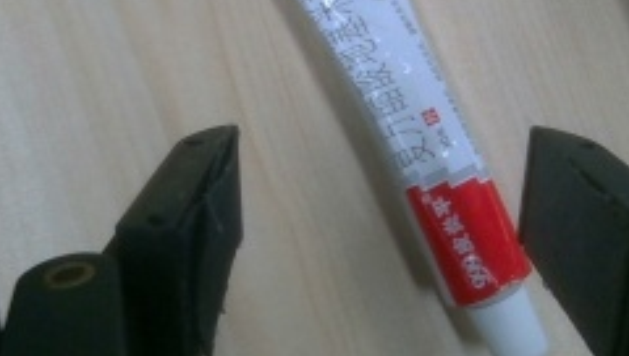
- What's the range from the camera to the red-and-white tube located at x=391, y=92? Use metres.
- 0.132 m
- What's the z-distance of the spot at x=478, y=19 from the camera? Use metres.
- 0.151 m
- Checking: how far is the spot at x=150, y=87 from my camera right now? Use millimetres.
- 147 mm
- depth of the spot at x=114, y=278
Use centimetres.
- 6.6 cm
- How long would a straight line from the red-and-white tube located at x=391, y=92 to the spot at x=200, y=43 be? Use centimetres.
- 5.3 cm
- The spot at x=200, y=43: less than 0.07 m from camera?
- no
